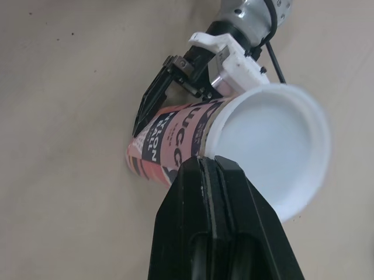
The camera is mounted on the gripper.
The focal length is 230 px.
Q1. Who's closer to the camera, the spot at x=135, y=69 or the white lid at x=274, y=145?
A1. The white lid at x=274, y=145

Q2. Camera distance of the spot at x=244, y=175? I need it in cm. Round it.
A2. 7 centimeters

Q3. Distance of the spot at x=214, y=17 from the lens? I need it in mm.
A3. 258 millimeters

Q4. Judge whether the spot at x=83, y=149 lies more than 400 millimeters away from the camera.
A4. No

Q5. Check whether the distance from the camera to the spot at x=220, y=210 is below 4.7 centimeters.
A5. No

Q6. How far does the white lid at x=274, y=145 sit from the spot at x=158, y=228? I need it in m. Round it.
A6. 0.08 meters

